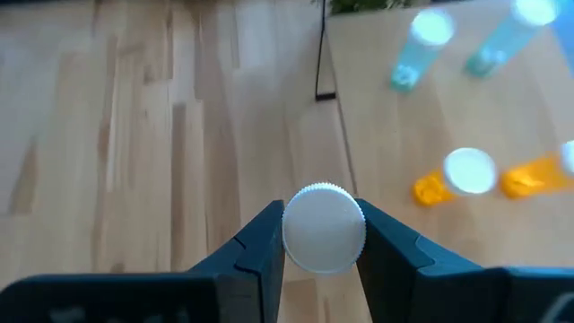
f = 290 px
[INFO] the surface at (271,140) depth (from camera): 394 millimetres
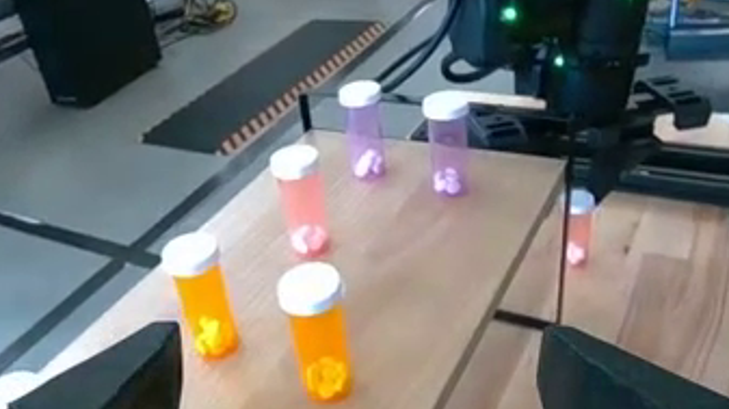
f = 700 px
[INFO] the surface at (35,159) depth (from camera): 2906 millimetres
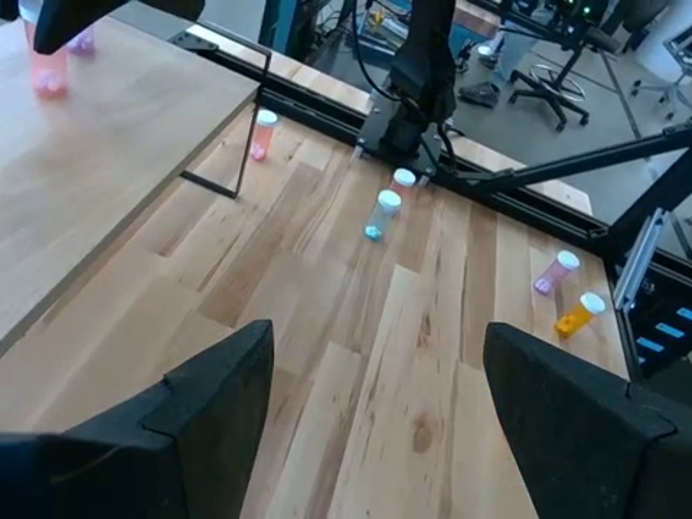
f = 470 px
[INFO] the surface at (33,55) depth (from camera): 331 millimetres
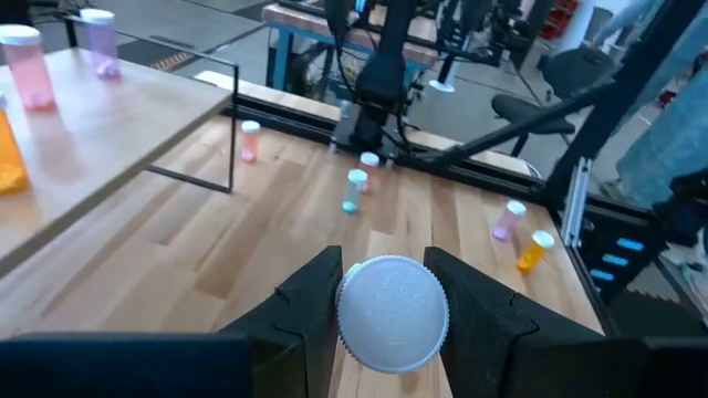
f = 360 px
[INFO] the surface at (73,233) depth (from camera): 393 millimetres
